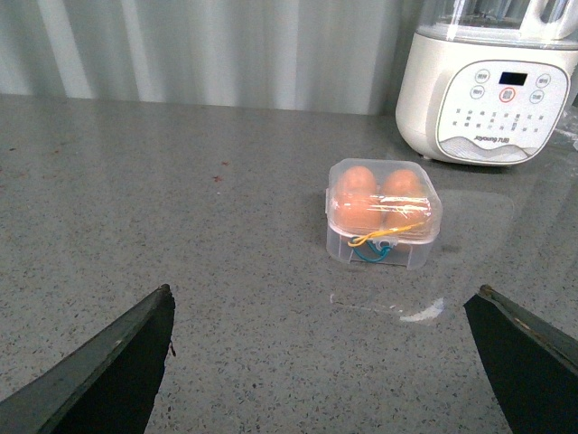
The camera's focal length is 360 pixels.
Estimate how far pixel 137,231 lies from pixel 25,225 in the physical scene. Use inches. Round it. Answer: Around 4 in
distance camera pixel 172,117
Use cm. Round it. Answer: Around 67 cm
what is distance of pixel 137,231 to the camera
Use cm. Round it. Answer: Around 36 cm
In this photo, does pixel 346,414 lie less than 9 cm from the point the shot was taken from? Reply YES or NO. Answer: NO
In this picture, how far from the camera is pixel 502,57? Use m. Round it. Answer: Around 0.44 m
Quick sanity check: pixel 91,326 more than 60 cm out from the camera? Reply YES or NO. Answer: NO
